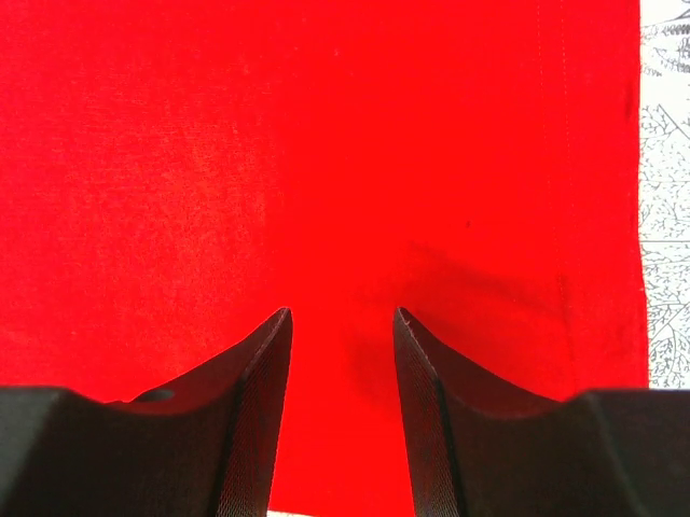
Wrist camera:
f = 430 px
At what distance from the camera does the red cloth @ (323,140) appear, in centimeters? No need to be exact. It's 16 centimeters away.
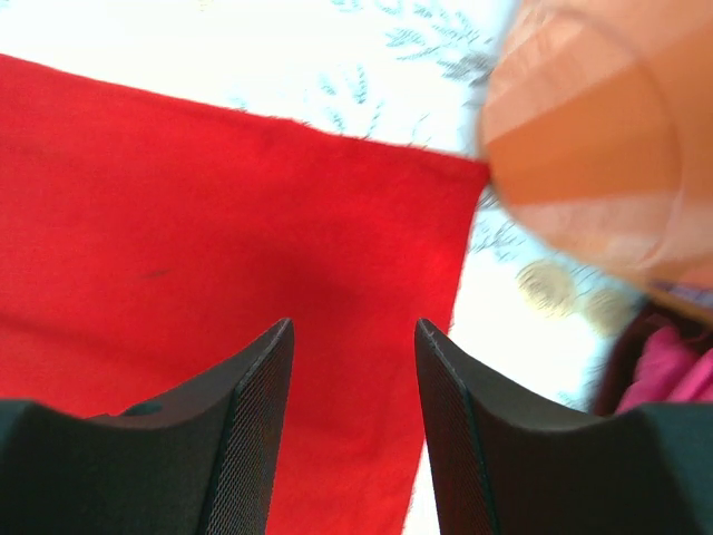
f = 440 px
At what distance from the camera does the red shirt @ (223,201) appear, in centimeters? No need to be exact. It's 21 centimeters away.
